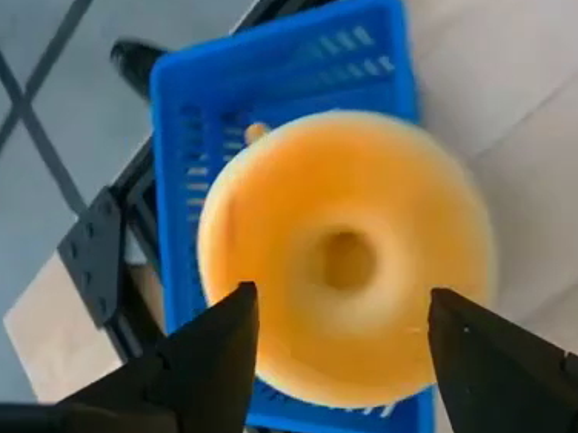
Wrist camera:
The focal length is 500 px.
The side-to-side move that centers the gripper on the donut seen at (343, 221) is 0.3 cm right.
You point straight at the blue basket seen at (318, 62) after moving 0.1 cm left and 4.7 cm up.
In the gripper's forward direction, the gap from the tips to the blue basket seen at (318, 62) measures 11.5 cm.
